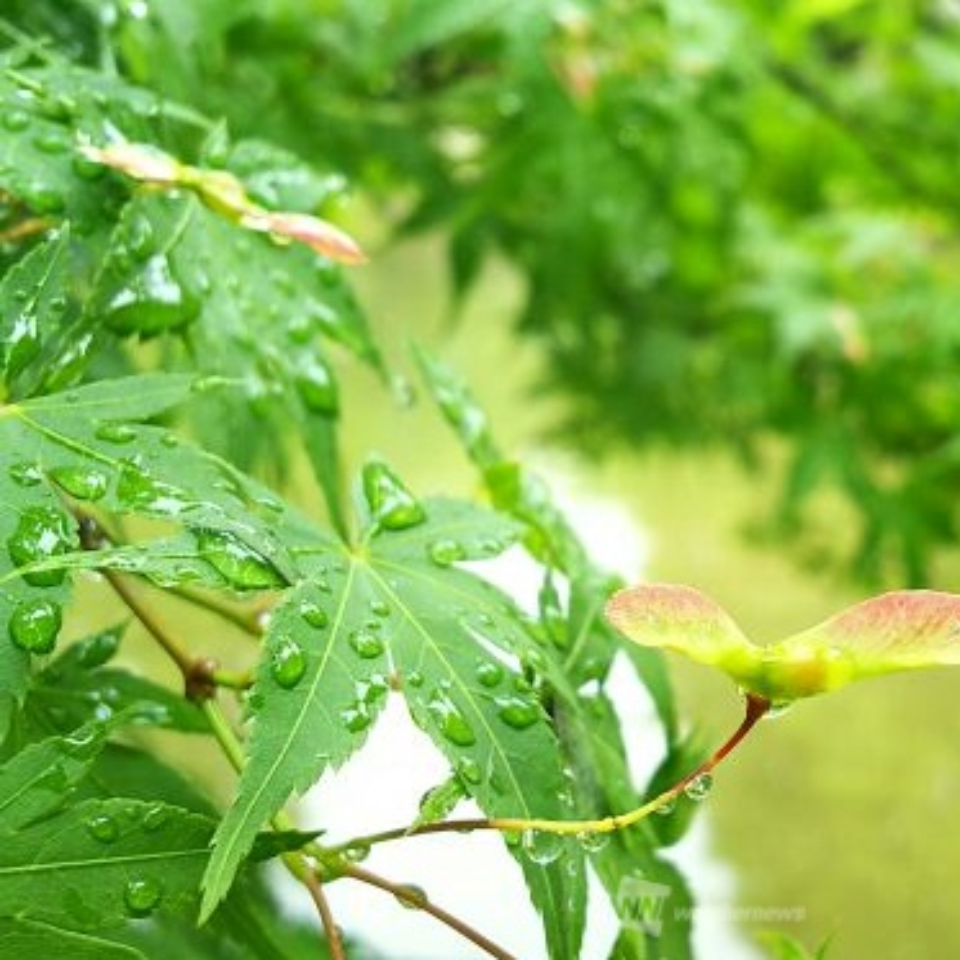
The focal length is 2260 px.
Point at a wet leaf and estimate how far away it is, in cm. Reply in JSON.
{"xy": [431, 667], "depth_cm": 18.3}
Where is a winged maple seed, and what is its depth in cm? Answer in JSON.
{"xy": [817, 647], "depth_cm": 17.1}
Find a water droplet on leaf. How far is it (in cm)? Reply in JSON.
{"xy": [238, 562], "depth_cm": 17.6}
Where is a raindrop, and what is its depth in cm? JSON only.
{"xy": [147, 297], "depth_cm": 21.0}
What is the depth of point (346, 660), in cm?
17.8
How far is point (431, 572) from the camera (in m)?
0.197
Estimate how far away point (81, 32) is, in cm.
26.1
